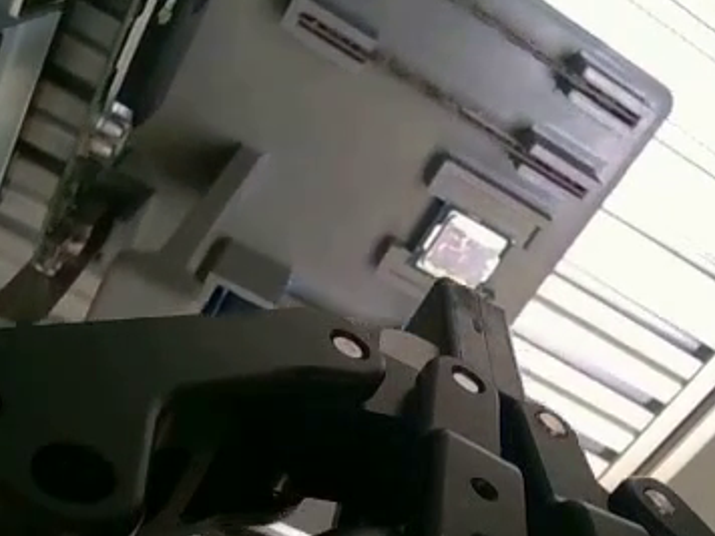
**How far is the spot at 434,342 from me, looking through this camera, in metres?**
0.141

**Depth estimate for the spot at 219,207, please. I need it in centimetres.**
30.2

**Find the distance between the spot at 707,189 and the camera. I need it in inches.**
14.0

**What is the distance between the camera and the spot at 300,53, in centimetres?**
34.0

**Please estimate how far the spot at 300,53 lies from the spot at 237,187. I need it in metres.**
0.063

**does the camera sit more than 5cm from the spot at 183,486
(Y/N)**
Y

